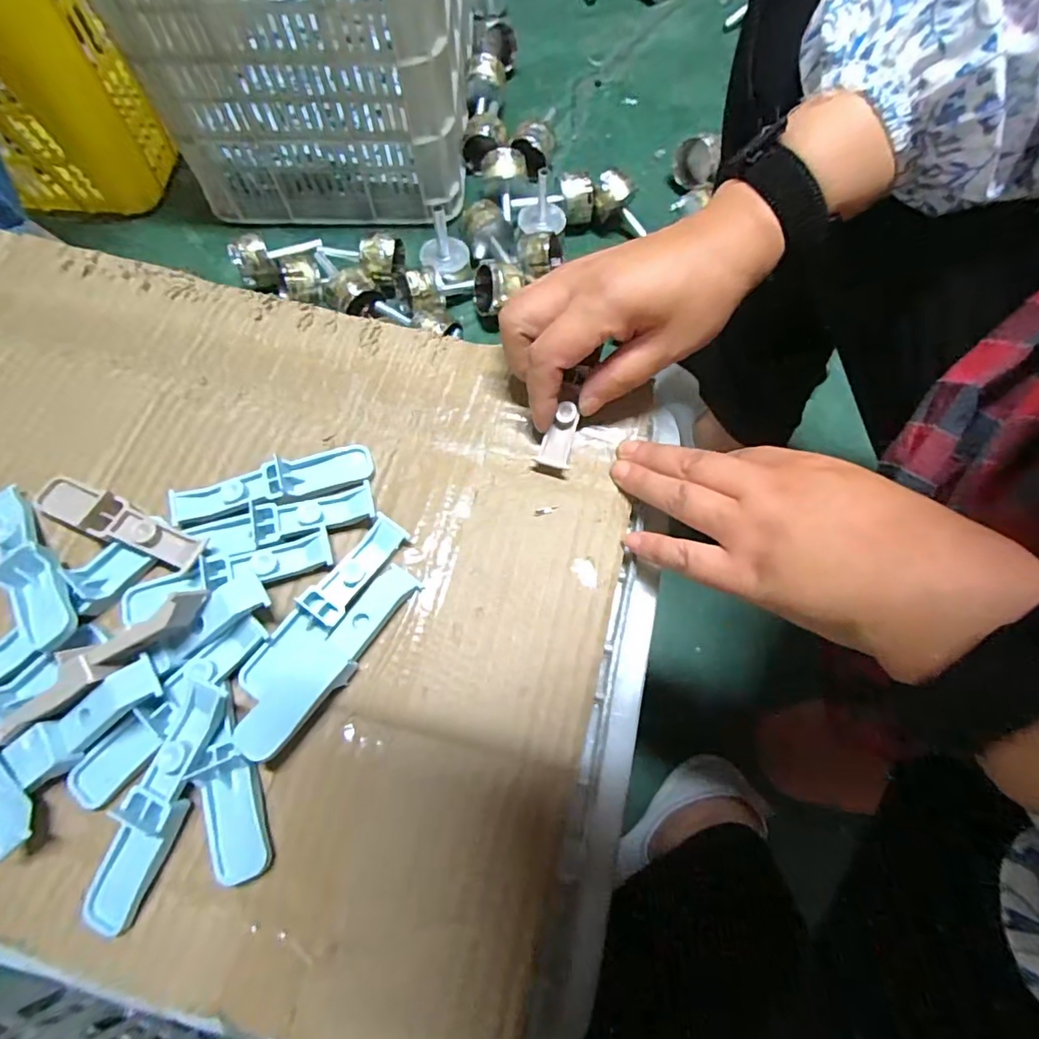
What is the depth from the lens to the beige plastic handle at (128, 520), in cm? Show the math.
Opposite edges: (41, 490), (198, 557)
True size across the view ≈ 8.4 cm
Apparent size = √((198 - 41)² + (557 - 490)²) = 171 px
Focal length ≈ 530 px
Depth = focal length · true size / apparent size = 530 · 8.4 / 171 = 26.0 cm
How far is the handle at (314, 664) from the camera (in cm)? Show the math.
Opposite edges: (402, 567), (232, 745)
True size across the view ≈ 11.0 cm
Apparent size = √((402 - 232)² + (745 - 567)²) = 246 px
Depth = focal length · true size / apparent size = 530 · 11.0 / 246 = 23.7 cm
